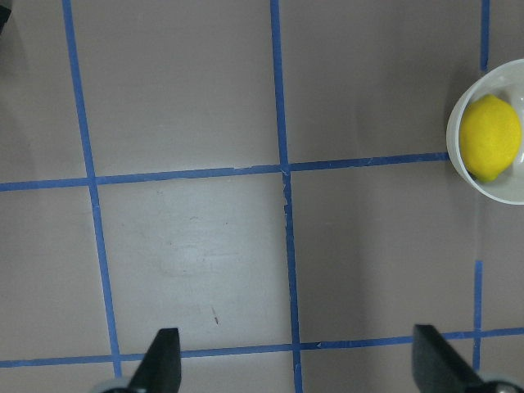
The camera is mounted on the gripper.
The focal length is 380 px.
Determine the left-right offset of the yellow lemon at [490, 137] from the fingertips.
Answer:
22.4 cm to the right
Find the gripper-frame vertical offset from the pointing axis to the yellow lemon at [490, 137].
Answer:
9.4 cm up
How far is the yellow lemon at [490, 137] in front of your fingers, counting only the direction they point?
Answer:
25.4 cm
